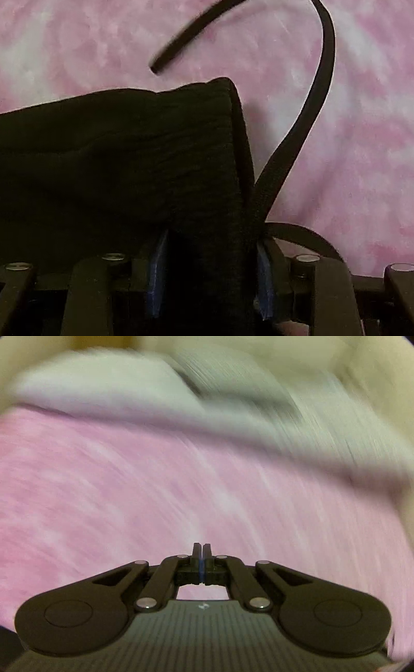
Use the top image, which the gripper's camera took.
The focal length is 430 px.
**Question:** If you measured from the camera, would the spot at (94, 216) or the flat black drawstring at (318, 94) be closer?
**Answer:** spot at (94, 216)

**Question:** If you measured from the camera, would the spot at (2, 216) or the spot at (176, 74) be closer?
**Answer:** spot at (2, 216)

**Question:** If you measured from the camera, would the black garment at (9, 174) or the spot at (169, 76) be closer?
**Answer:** black garment at (9, 174)

